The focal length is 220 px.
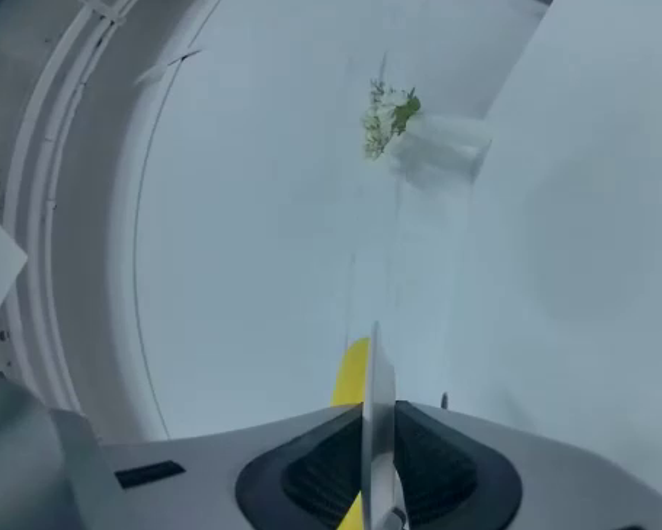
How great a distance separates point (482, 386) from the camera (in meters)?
0.295

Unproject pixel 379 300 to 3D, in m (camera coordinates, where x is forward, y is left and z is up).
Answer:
(0.672, -0.150, -0.112)

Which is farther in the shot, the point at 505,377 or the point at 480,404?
the point at 480,404

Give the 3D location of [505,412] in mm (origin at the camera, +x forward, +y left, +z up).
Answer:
(202, -240, -208)

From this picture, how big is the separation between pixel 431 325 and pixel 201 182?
1.040m

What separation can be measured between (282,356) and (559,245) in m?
0.839

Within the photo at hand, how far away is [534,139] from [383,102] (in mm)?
366

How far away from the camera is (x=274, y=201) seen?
0.772 meters

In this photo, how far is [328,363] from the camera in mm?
732

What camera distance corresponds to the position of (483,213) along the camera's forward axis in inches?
17.72

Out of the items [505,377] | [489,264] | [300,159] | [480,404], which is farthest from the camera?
[300,159]

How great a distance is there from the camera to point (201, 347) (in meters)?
0.896

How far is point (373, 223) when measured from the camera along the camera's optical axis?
2.199ft

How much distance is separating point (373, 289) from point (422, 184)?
0.362 m

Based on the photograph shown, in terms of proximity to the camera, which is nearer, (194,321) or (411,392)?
(411,392)

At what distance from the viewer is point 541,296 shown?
0.629ft

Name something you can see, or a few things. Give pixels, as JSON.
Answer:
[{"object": "corn", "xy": [352, 367]}, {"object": "plate", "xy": [377, 420]}]

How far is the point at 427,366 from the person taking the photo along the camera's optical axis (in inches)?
24.63
